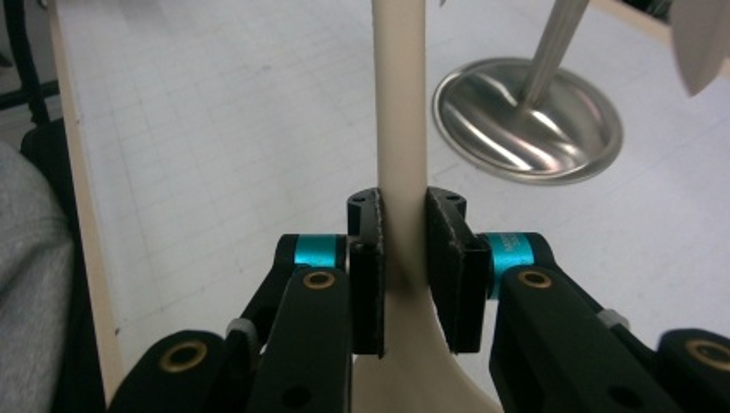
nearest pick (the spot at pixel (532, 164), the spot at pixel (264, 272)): the spot at pixel (264, 272)
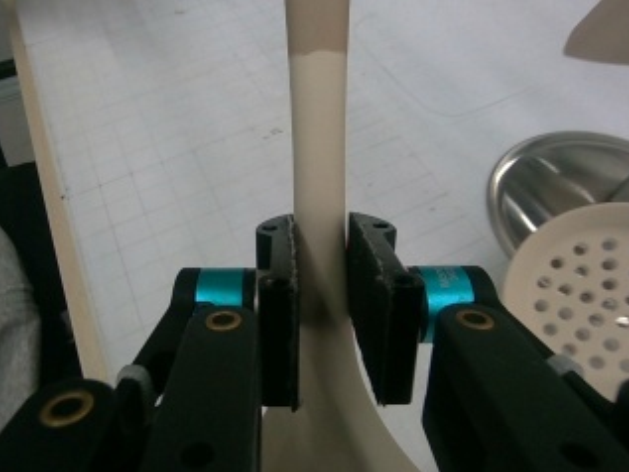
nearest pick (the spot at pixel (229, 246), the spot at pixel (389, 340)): the spot at pixel (389, 340)
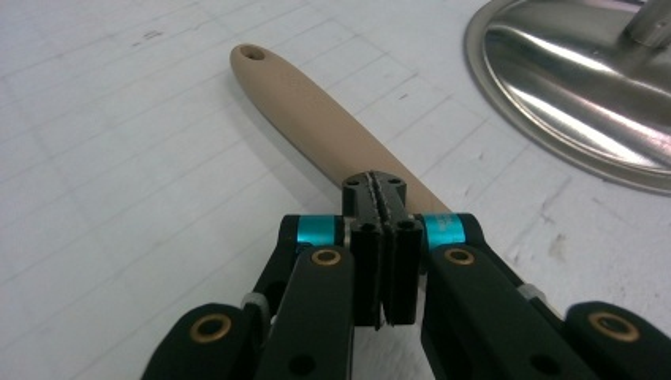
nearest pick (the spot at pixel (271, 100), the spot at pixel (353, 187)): the spot at pixel (353, 187)
